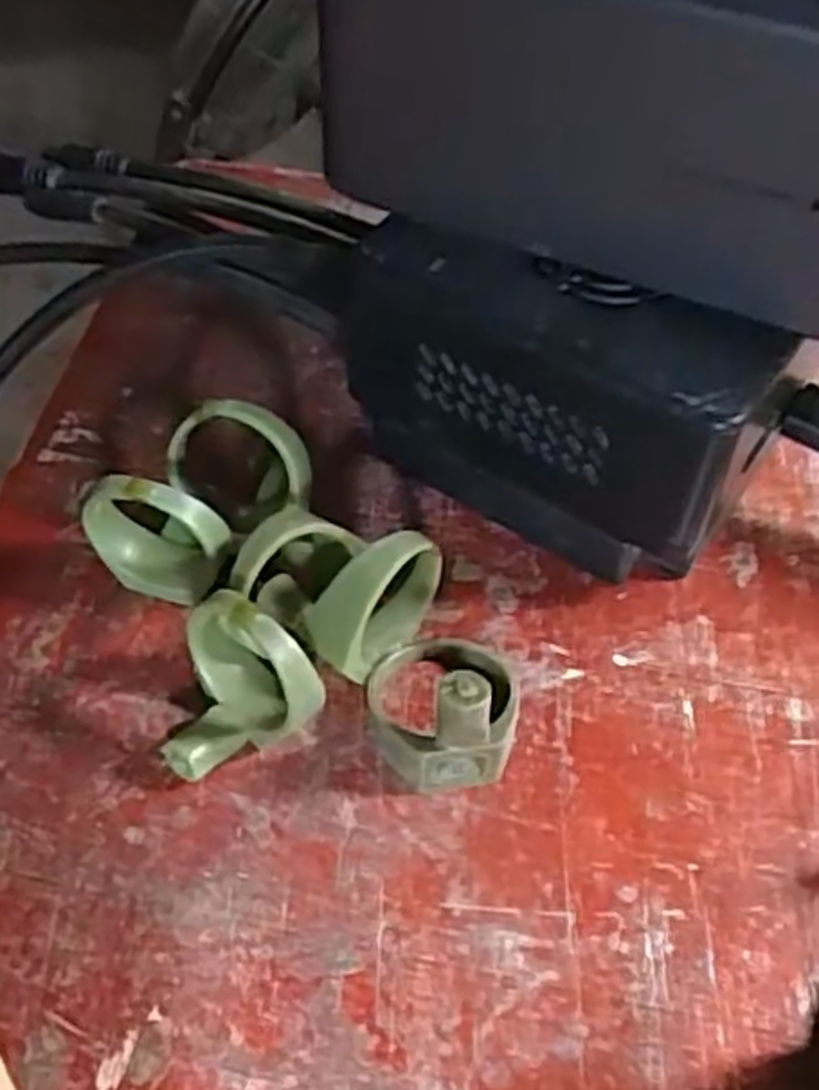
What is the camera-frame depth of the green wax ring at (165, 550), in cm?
18.8
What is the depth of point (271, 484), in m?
0.185
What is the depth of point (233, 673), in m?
0.160
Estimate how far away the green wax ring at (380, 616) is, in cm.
18.0
